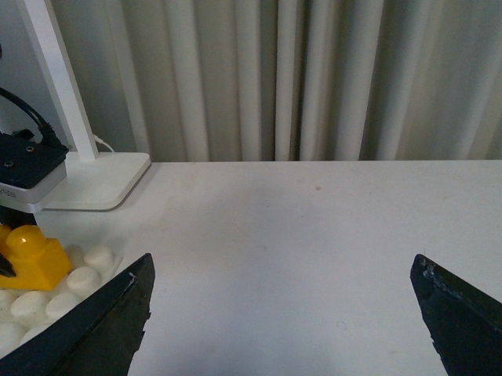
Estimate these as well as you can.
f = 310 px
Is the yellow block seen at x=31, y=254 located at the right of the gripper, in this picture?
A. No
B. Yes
A.

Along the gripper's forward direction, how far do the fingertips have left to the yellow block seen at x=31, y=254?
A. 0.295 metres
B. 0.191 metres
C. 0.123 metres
C.

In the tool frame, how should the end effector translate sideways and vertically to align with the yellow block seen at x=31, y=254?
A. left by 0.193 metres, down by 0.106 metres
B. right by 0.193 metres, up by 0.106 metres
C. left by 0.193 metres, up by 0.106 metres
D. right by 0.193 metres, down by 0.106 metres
A.

